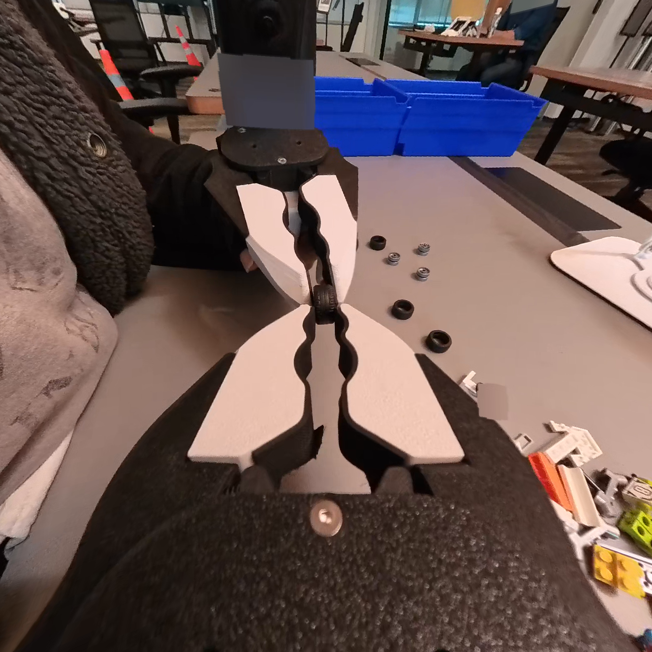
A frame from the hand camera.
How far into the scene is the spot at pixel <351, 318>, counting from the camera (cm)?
11
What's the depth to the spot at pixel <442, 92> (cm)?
69
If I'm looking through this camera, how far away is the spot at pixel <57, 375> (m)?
0.17
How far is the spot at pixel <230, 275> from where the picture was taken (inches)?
12
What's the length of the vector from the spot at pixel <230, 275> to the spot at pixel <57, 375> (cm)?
18
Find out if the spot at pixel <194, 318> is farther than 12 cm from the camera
yes
